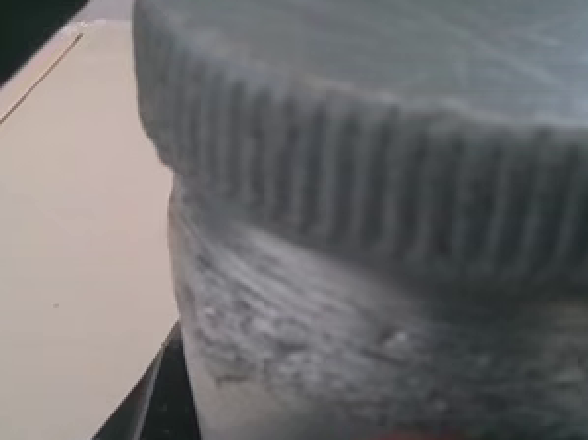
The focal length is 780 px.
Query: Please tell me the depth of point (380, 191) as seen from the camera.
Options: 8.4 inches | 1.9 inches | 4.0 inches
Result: 1.9 inches
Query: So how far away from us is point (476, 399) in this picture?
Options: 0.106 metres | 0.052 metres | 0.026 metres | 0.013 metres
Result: 0.052 metres
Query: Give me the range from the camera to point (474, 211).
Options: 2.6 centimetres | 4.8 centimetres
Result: 4.8 centimetres
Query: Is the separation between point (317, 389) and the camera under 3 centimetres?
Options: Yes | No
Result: No
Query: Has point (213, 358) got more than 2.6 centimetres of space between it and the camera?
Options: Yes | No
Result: Yes
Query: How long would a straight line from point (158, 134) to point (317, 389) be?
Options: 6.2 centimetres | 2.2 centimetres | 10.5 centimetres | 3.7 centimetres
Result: 2.2 centimetres
